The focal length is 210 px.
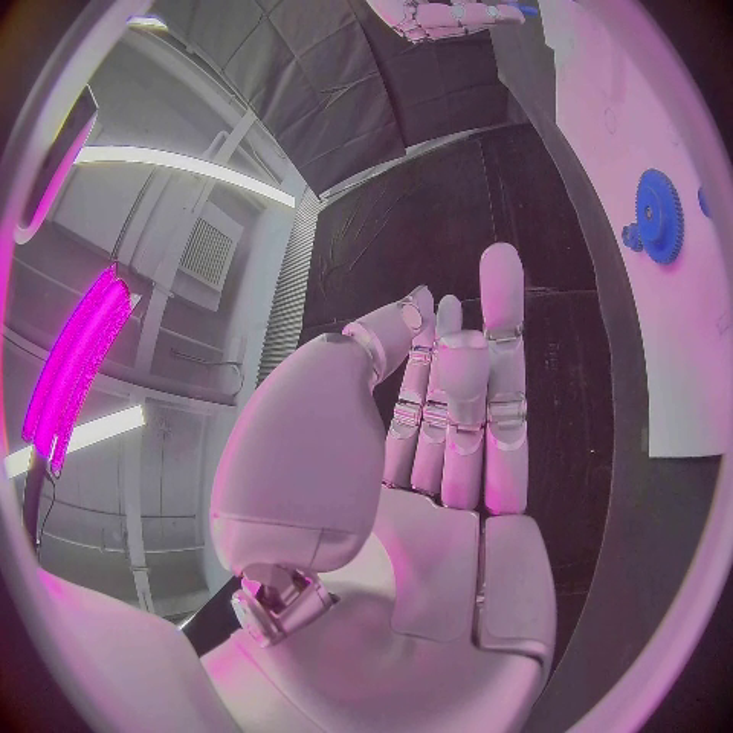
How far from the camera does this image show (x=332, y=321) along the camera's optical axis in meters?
1.020

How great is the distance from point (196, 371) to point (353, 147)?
1.833 meters

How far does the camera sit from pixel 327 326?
1.020 metres

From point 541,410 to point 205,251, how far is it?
2.337 metres

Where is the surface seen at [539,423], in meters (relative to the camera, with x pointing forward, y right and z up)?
(0.523, 0.549, -0.144)

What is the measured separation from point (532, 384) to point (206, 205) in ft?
7.849

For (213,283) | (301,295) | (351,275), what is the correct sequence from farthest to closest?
1. (213,283)
2. (301,295)
3. (351,275)

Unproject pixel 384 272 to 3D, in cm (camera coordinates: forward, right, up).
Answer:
(91.9, 6.4, 35.9)

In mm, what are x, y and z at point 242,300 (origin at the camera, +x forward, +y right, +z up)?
(1674, -1204, 515)

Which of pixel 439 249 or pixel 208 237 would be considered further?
pixel 208 237

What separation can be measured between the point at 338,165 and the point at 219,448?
5.995ft

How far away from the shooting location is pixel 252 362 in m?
1.333

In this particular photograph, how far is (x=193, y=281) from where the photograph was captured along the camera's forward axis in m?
1.303

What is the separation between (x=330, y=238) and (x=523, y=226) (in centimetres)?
105.5

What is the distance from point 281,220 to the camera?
1644 mm

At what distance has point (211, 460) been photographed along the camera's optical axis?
1.271 meters

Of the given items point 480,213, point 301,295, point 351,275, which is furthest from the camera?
point 301,295

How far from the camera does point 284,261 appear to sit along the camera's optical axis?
4.655 feet

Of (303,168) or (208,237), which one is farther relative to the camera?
(208,237)

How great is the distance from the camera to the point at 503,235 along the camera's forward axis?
670mm

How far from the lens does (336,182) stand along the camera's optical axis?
1.239 m

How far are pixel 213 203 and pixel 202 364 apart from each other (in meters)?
1.161

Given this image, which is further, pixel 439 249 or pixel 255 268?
pixel 255 268
